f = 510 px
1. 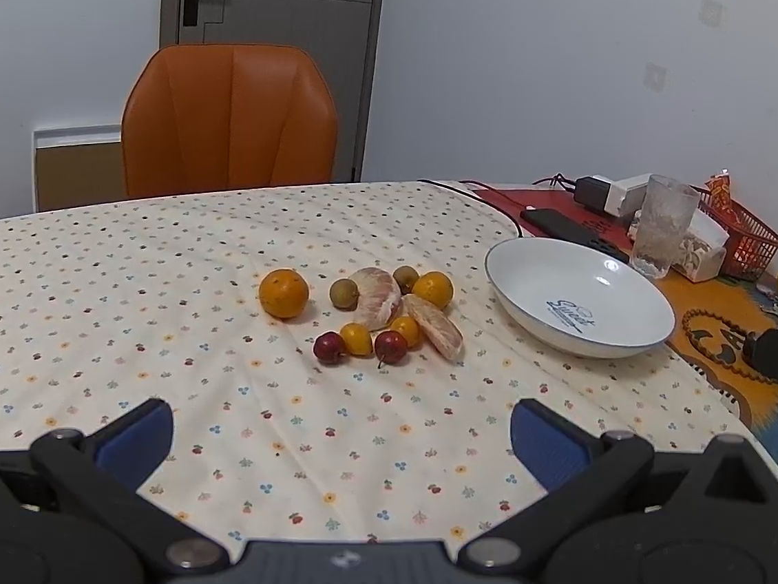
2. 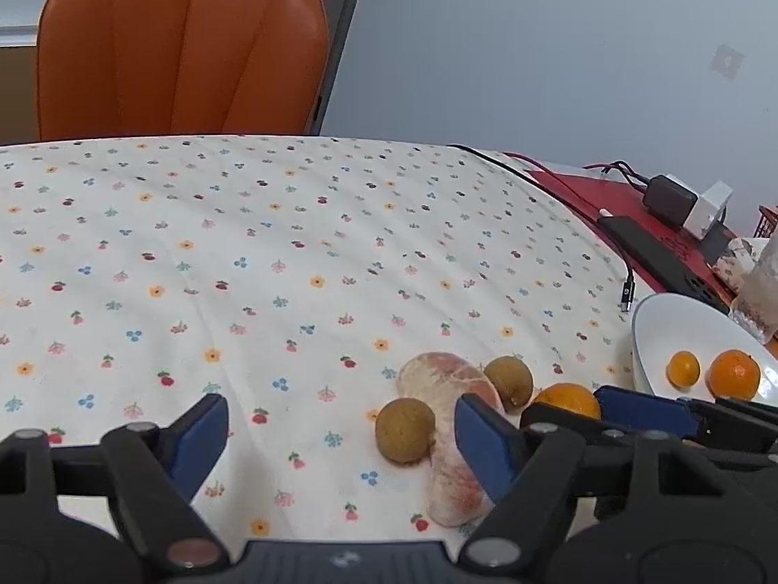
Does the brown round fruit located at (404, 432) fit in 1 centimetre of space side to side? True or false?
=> False
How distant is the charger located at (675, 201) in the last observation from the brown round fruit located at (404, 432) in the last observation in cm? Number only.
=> 54.5
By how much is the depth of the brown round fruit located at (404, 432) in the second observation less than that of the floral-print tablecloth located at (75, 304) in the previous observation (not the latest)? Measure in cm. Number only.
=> 22.0
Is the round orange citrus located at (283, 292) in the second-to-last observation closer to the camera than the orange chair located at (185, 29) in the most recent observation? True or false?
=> True
